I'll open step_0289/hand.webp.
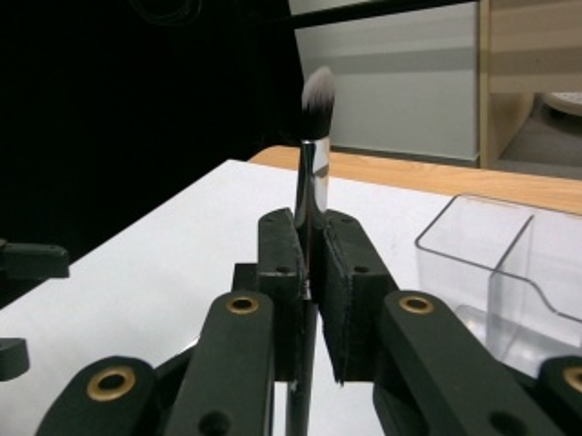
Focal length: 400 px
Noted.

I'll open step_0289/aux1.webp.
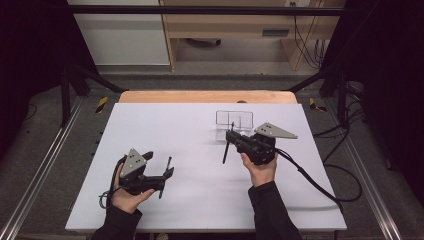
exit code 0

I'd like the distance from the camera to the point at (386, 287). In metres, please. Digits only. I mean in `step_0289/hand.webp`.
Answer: 0.08
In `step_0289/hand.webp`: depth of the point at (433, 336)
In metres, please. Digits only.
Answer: 0.06
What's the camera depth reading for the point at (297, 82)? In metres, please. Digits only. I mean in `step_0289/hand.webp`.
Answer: 1.52
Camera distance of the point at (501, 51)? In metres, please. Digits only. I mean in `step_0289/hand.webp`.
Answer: 1.26
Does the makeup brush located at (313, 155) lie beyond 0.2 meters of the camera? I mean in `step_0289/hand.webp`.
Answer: No.
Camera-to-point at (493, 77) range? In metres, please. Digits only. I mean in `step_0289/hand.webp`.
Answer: 1.31
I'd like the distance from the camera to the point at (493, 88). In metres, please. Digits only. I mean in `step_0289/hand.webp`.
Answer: 1.33
